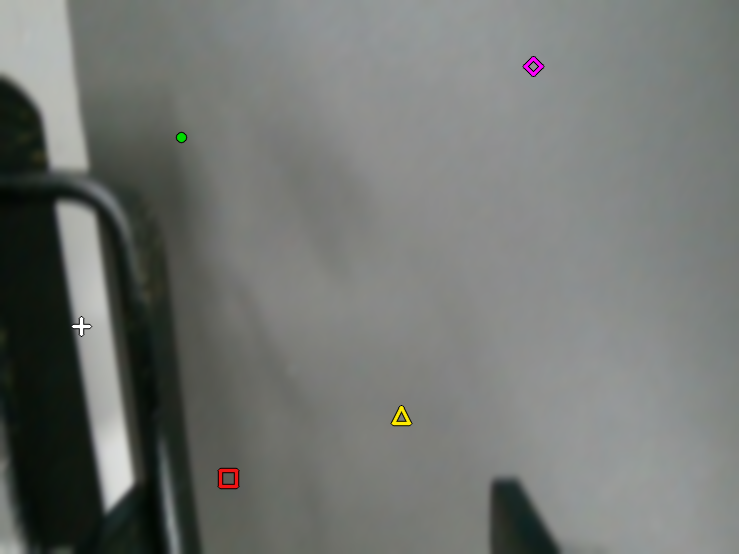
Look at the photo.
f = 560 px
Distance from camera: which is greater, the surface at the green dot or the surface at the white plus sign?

The surface at the green dot

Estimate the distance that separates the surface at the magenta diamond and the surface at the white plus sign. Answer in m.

0.214 m

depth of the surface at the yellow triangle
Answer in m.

0.285 m

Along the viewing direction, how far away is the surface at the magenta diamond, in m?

0.255 m

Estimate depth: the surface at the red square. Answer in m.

0.298 m

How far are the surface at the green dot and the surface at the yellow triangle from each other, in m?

0.177 m

